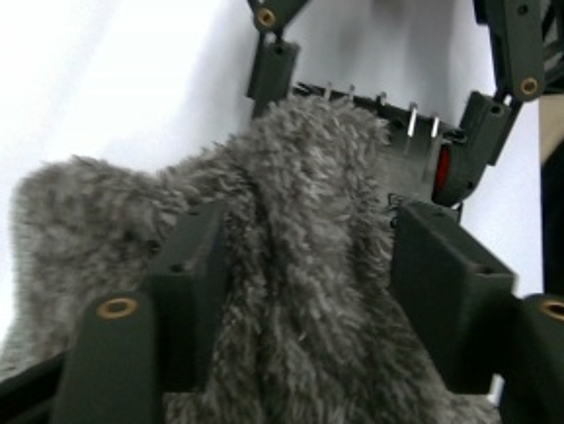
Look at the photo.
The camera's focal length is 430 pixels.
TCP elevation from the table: 5.4 cm
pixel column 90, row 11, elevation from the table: 0.0 cm
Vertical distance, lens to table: 16.4 cm
